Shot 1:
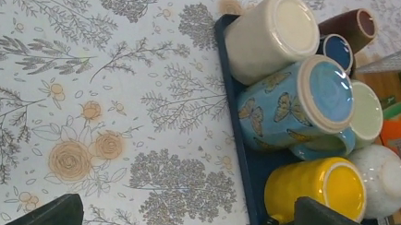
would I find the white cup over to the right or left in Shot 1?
right

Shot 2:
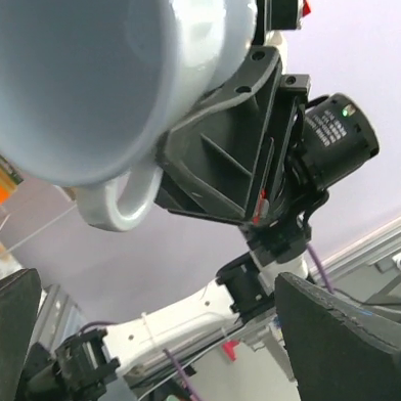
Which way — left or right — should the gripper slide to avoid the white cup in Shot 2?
right

